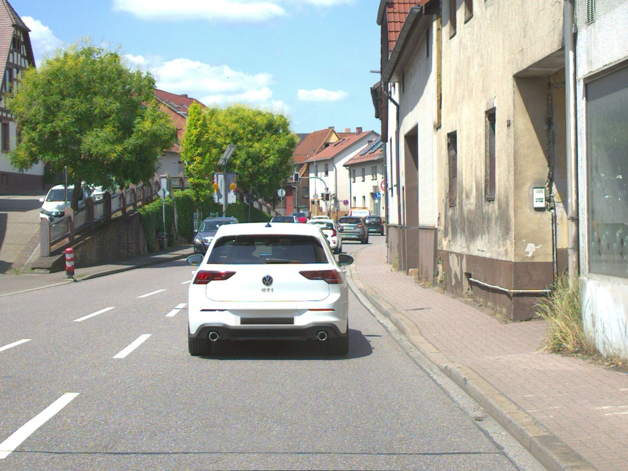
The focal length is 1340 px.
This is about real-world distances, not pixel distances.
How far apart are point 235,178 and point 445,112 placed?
179ft

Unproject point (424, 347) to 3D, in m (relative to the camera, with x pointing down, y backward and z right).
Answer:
(1.30, -15.63, 1.28)

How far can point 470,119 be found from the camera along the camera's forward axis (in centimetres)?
2143

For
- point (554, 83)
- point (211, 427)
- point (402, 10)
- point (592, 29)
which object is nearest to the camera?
point (211, 427)

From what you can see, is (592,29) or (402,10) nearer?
(592,29)

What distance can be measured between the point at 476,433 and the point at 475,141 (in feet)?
38.3

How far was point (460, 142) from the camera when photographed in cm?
2257

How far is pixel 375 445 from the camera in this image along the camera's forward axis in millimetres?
8781

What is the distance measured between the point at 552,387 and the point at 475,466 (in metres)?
2.74

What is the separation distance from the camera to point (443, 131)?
25348 mm

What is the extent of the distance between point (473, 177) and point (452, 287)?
3557 millimetres

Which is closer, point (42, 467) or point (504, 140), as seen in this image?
point (42, 467)

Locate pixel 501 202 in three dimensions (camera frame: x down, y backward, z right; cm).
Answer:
(-45, -1830, 254)

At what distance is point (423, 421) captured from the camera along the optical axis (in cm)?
997

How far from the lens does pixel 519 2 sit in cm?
1696

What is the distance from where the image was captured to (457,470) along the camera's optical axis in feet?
26.5

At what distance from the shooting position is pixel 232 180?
7885 centimetres

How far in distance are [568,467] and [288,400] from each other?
149 inches

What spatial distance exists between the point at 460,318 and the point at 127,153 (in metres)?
26.8

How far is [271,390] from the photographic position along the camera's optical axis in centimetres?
1165

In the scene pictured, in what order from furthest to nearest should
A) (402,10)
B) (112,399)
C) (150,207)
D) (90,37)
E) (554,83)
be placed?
(150,207), (90,37), (402,10), (554,83), (112,399)

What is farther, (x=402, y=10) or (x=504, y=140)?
(x=402, y=10)

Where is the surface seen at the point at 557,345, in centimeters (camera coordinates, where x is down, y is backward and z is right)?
(106, -1305, 235)
